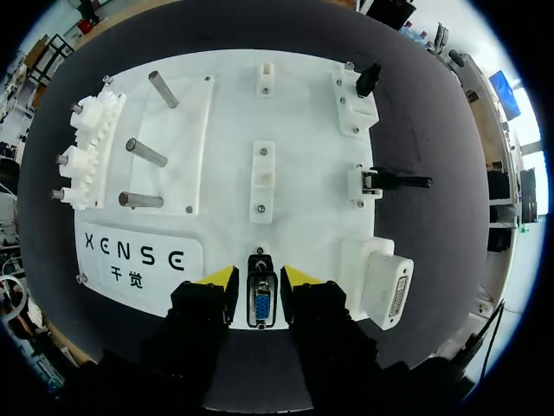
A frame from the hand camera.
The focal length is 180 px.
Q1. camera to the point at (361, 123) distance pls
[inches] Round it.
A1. 5 inches

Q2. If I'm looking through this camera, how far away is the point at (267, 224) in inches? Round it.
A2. 5 inches

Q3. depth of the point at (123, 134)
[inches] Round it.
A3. 5 inches

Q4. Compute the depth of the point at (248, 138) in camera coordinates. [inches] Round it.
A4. 5 inches

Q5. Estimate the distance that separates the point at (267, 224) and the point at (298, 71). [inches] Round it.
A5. 6 inches

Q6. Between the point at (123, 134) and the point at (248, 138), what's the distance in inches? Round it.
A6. 5 inches

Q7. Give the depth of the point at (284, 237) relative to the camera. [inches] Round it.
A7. 5 inches

